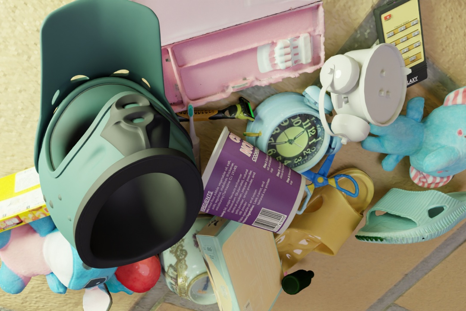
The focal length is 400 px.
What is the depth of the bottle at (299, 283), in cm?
69.8
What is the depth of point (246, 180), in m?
0.469
